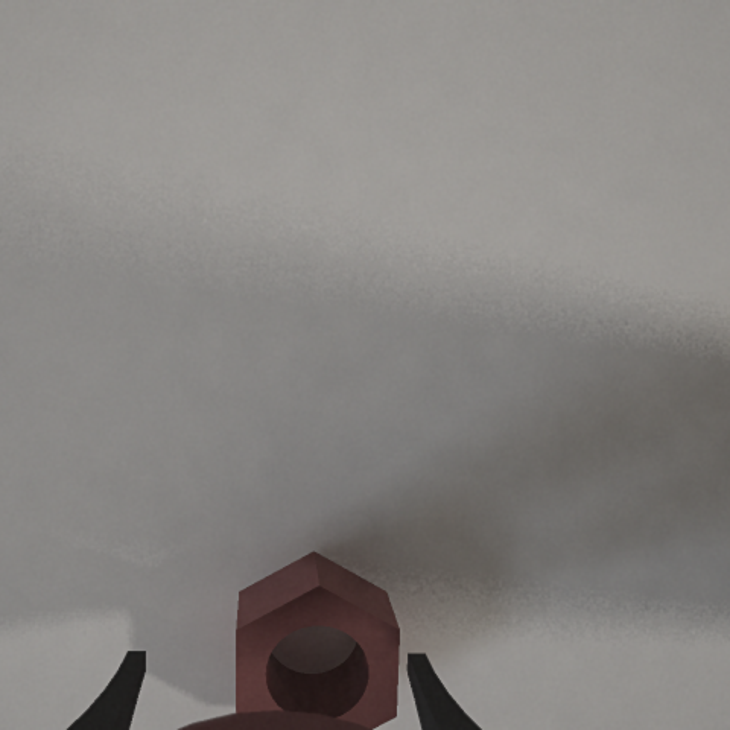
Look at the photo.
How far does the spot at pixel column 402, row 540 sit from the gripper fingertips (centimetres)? ~4 centimetres
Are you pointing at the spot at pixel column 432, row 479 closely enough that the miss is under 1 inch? no
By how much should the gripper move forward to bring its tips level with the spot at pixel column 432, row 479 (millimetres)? ~25 millimetres
